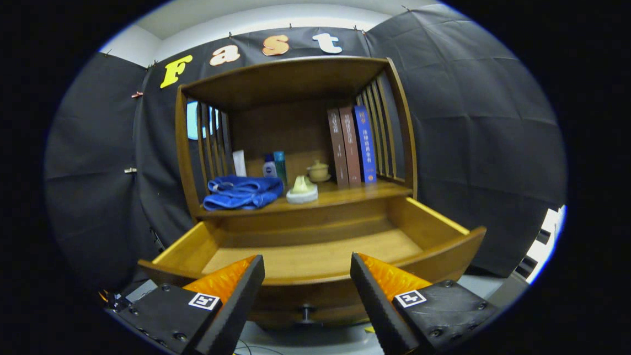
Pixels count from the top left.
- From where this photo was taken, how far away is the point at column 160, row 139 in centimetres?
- 87.9cm
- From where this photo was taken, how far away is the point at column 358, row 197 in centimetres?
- 39.7cm
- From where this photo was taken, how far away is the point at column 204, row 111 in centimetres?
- 46.0cm
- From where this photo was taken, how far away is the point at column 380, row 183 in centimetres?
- 50.7cm
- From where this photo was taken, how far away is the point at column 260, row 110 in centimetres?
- 67.3cm
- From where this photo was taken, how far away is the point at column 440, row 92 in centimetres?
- 67.9cm
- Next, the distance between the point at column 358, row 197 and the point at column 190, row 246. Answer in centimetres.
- 39.4cm
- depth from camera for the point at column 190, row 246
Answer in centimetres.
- 28.5cm
